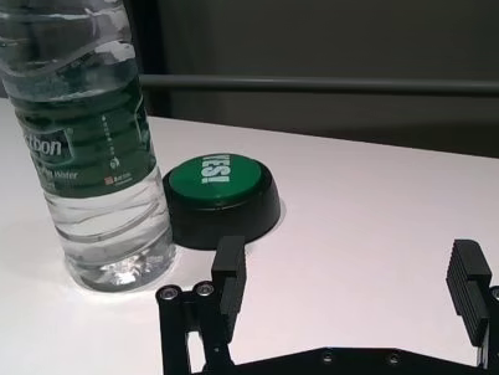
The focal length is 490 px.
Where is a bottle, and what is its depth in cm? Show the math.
Location: (55, 18)
Endpoints: (14, 104), (135, 62)
Apparent span = sqrt((135 - 14)^2 + (104 - 62)^2) = 128 px
Physical span ≈ 5.9 cm
Depth = focal length * physical span / apparent span = 490 * 5.9 / 128 = 22.6 cm
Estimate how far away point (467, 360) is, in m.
0.24
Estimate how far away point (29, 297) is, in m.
0.29
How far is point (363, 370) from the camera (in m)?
0.11
